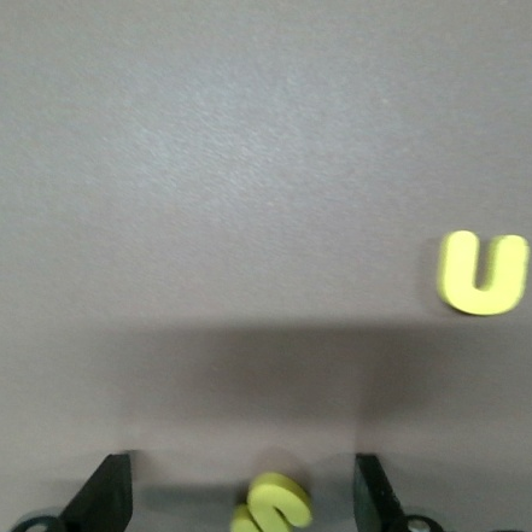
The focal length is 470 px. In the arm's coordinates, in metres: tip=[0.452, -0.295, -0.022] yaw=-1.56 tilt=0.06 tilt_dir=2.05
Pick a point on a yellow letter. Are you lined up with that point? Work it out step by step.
Yellow letter: pixel (276, 506)
Going straight down, the gripper lands at: (242, 471)
Gap right in the picture ≈ 0.013 m
Gap up in the picture ≈ -0.002 m
Picture right, in the arm's axes = (cos(yaw), sin(yaw)) = (cos(-1.56), sin(-1.56)) = (0.011, -1.000)
Picture up, in the arm's axes = (-sin(yaw), cos(yaw)) = (1.000, 0.011)
Move = gap right · picture right + gap up · picture up = 0.013 · (0.011, -1.000) + (-0.002) · (1.000, 0.011) = (-0.002, -0.013) m
Target = tip + move = (0.452, -0.295) + (-0.002, -0.013) = (0.450, -0.308) m
Length of the move = √((-0.002)² + (-0.013)²) = 0.013 m
Lined up (within 0.02 m)? 0.013 < 0.02, so yes
